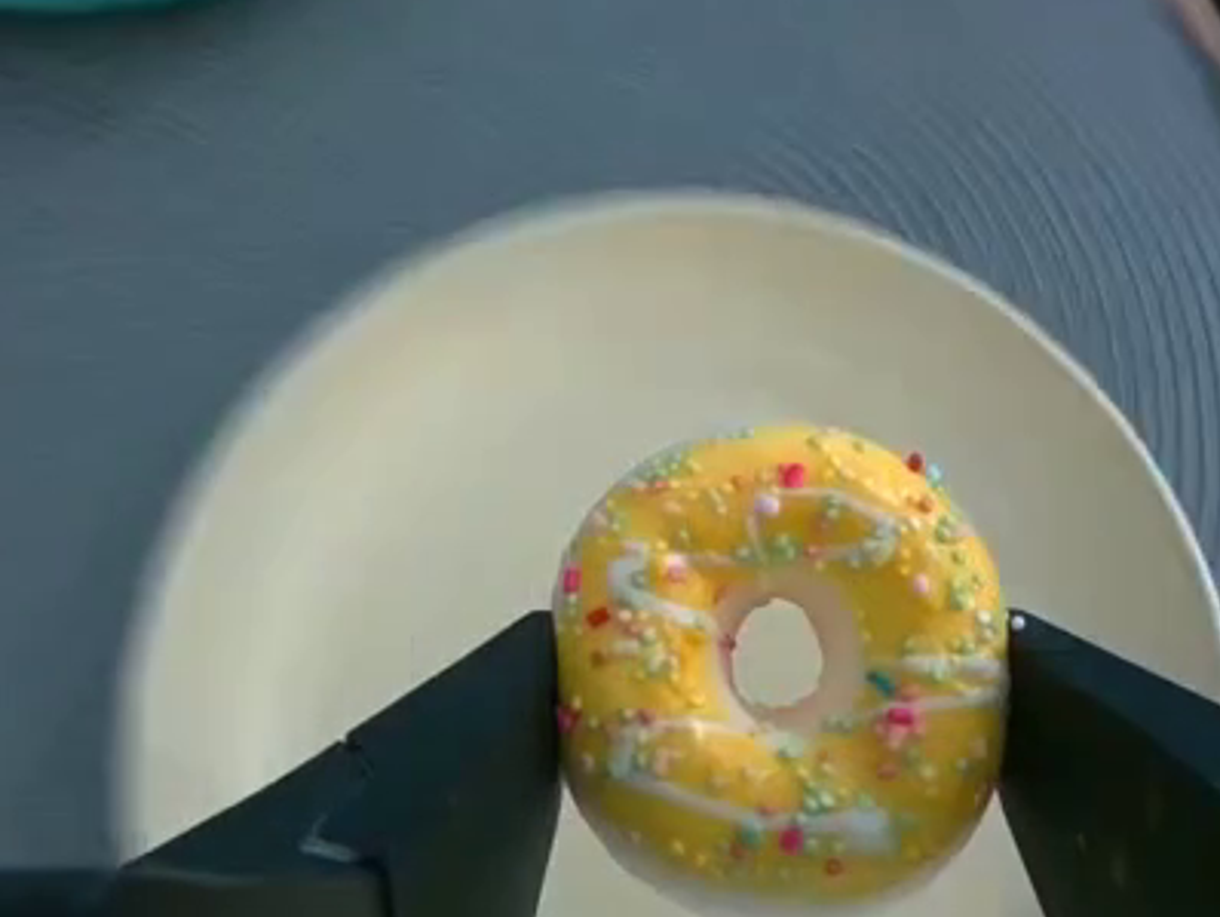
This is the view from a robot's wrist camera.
The yellow donut has a width of 4.3 centimetres.
The estimated depth of the yellow donut from the camera is 9.0 centimetres.
